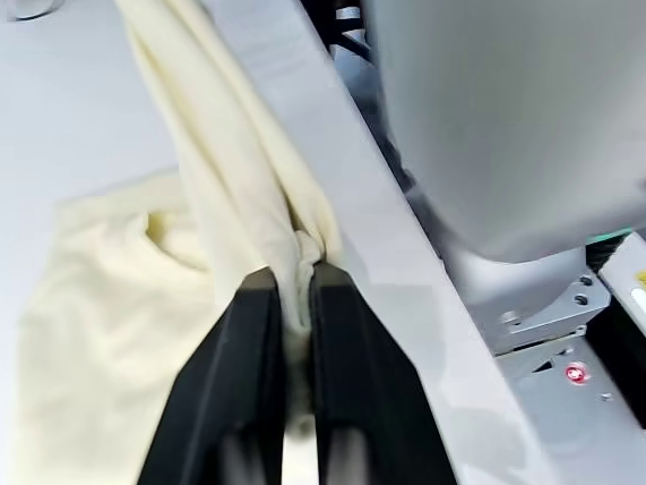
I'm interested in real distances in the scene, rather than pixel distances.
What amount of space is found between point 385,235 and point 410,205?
3.3cm

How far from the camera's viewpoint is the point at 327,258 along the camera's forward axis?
0.300 feet

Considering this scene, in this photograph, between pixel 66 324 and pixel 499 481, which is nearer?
pixel 499 481

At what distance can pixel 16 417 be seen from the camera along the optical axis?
0.187 meters

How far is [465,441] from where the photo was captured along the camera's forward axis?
15.0cm

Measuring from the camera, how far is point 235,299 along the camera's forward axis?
0.228 ft

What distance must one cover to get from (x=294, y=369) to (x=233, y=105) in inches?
3.32

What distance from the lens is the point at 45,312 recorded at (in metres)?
0.222

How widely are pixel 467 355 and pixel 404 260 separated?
0.069 meters

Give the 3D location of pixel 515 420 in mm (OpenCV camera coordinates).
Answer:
(88, 82, 153)

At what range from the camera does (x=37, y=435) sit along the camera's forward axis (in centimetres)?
17.7

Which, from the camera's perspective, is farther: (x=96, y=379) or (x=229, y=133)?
(x=96, y=379)

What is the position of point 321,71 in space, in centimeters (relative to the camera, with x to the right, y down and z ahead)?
(-0.1, -17.8, 37.4)

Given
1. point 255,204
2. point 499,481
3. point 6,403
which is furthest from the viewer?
point 6,403

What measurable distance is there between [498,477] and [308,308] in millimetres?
133

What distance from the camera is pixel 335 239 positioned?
95 mm

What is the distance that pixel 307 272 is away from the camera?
8.3cm

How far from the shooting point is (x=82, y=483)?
0.518 feet

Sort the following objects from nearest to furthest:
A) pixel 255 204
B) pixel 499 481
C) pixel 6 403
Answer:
1. pixel 255 204
2. pixel 499 481
3. pixel 6 403

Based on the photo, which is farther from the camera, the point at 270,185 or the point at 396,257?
the point at 396,257

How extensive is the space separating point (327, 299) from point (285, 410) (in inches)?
0.94

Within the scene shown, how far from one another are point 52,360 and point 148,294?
2.59 inches

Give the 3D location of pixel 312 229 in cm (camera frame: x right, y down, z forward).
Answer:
(-0.3, -0.4, 9.5)
